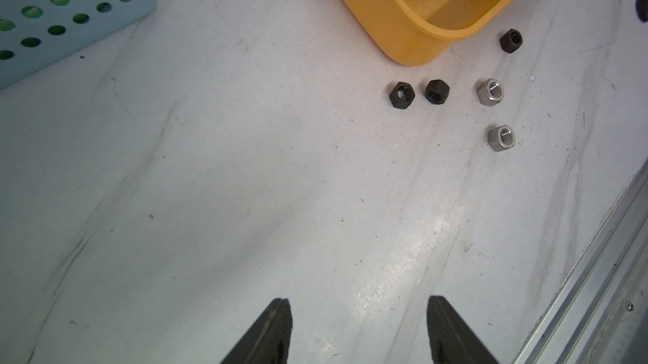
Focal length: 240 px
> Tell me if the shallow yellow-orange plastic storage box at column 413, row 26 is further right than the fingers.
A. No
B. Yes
B
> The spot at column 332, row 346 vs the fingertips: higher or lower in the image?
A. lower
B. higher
A
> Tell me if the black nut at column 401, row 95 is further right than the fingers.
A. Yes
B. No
A
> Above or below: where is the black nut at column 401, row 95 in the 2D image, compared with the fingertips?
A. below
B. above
B
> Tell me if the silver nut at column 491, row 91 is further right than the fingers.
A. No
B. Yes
B
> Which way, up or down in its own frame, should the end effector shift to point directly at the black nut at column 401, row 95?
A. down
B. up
B
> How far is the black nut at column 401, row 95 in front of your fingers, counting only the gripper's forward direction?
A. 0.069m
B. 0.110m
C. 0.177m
C
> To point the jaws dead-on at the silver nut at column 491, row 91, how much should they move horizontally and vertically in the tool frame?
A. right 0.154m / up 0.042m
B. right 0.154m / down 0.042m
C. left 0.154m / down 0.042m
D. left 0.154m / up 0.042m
A
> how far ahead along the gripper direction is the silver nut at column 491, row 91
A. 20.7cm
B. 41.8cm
A
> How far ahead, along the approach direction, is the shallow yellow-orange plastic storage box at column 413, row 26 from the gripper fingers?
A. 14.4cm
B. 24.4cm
A
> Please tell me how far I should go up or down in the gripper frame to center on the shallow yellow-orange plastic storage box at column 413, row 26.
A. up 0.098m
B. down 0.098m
A
